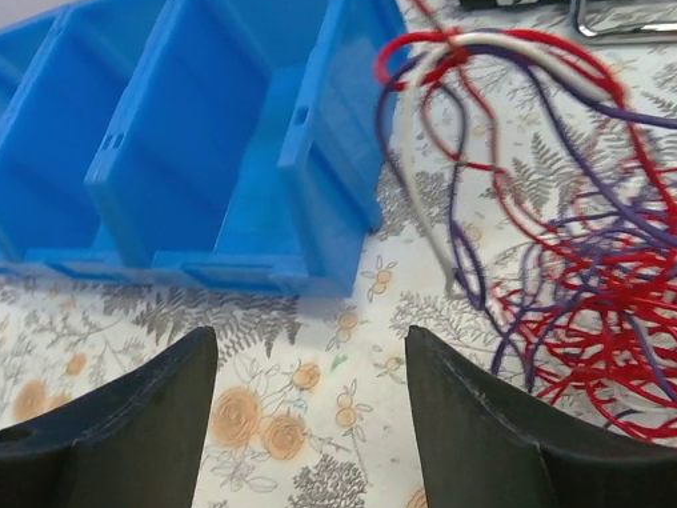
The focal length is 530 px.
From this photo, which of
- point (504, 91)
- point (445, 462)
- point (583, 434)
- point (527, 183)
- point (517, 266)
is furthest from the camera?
point (504, 91)

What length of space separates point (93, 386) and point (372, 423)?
0.785ft

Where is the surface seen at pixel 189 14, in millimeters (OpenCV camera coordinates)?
(-109, -176, 385)

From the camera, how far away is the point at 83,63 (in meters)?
0.47

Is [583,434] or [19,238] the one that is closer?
[583,434]

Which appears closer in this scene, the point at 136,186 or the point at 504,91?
the point at 136,186

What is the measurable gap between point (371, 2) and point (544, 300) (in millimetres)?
217

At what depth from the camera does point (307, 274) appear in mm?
296

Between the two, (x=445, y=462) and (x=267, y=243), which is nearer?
(x=445, y=462)

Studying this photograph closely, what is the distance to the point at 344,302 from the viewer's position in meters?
0.34

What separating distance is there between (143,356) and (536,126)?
32.6cm

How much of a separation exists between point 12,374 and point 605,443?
0.51 m

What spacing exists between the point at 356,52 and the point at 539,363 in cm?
21.3

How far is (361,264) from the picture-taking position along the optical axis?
351 mm

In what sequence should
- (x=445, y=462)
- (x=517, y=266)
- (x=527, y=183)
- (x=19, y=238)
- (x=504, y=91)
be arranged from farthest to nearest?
(x=19, y=238), (x=504, y=91), (x=527, y=183), (x=517, y=266), (x=445, y=462)

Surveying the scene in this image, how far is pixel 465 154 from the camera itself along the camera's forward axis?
356 mm

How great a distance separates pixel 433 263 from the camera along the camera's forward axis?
0.33 metres

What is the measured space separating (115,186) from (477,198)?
0.754ft

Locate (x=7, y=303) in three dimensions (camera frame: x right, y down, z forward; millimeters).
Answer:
(-332, 49, 505)

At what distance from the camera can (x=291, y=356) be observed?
1.122 feet

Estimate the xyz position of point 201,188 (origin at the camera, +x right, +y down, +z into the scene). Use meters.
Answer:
(-0.104, -0.050, 0.398)

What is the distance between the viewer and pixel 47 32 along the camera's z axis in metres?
0.49

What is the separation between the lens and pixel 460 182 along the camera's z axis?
34.8 cm
